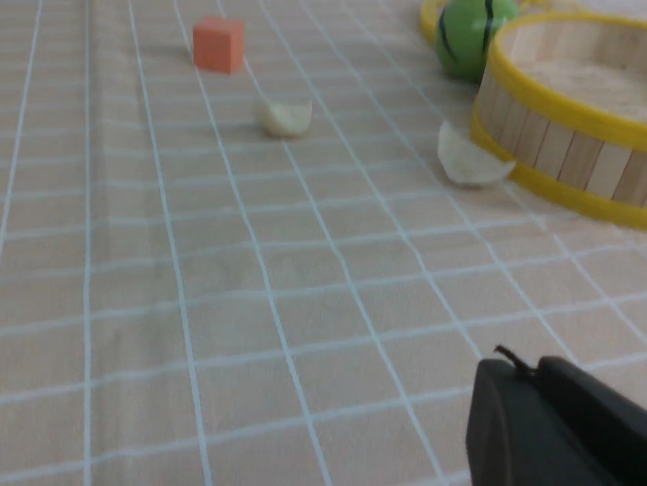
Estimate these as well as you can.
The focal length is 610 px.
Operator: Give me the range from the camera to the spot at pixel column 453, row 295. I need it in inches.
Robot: 13.8
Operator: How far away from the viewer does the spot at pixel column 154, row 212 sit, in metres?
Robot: 0.384
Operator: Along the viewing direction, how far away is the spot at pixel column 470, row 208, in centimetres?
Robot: 42.3
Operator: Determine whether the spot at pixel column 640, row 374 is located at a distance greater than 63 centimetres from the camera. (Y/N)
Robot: N
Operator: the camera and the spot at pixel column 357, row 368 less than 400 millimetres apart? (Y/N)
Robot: Y
